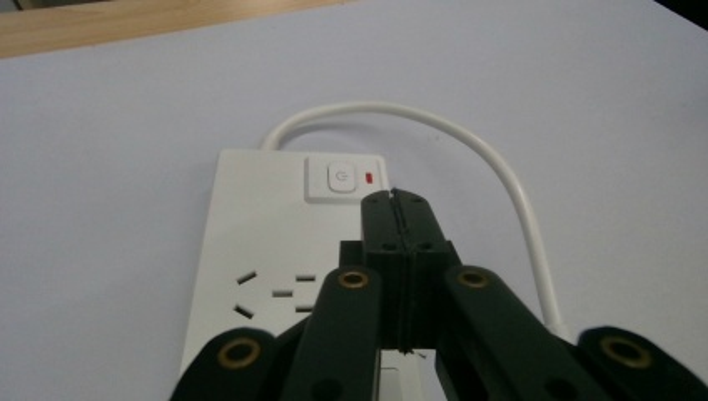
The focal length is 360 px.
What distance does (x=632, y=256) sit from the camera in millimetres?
209

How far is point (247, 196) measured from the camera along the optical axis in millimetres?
165

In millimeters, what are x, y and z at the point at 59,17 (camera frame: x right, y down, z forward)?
(-236, -147, 289)

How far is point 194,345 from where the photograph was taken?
12.7 cm

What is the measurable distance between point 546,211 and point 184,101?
0.775 feet

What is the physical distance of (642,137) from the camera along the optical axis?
0.916 ft

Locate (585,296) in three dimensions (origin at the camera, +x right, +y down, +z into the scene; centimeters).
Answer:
(12.2, 5.1, 18.8)

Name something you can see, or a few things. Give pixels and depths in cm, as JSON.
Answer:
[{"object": "white square power button", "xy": [336, 177], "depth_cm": 17.6}]

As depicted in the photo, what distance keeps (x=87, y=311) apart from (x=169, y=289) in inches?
1.25

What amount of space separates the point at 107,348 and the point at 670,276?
28.6cm

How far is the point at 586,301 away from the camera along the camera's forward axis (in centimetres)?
18.7

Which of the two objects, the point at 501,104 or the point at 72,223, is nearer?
the point at 72,223

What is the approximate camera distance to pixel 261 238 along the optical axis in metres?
0.155

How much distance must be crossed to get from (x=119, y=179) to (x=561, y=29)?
0.418 metres

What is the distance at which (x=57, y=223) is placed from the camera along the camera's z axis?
0.170 meters

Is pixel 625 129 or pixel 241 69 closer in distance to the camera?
pixel 241 69

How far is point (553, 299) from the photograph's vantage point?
0.144 meters
